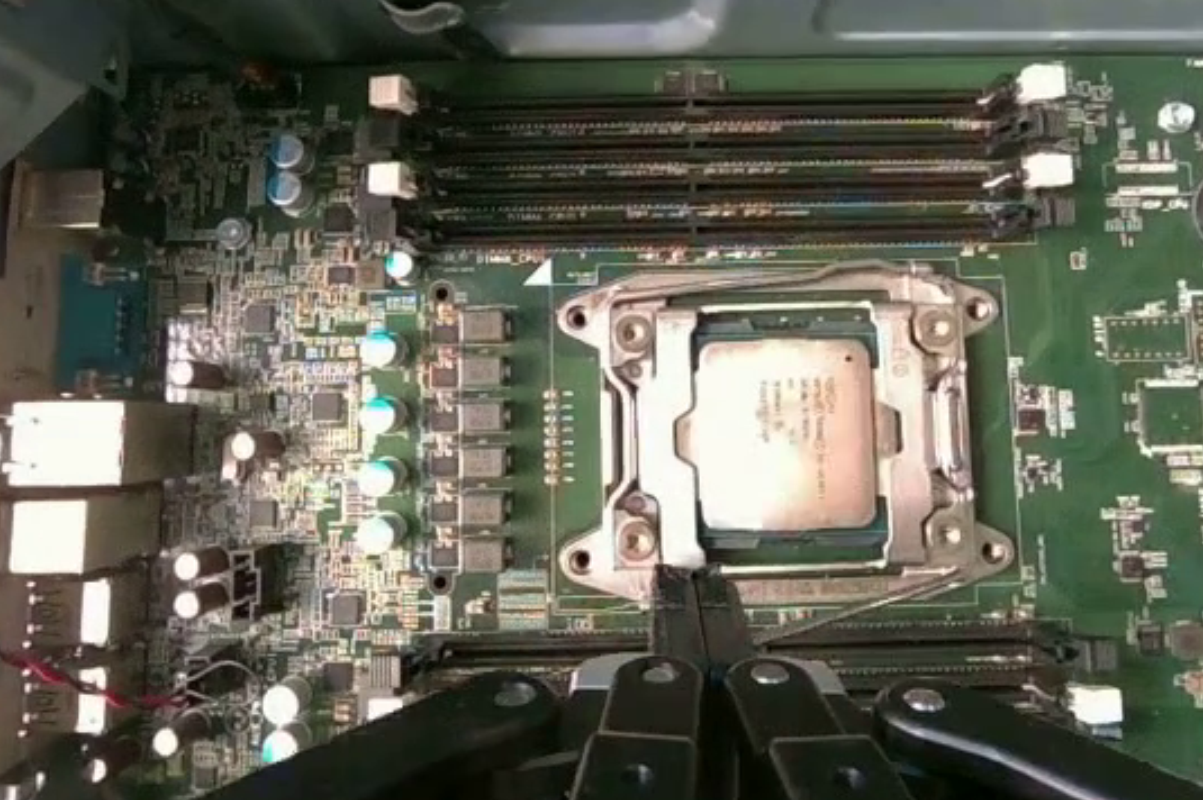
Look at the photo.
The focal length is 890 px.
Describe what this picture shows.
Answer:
A black gripper reaches over a green computer motherboard with a processor in its socket, memory slots and many small electronic components.
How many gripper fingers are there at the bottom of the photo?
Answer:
There are two gripper fingers.
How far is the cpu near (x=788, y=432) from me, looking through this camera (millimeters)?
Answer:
203 mm
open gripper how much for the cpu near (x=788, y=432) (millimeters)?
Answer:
43 mm
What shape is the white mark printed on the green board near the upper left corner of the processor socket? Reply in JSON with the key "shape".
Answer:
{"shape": "triangle"}
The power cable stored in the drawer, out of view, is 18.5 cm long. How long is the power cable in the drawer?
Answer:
18.5 cm
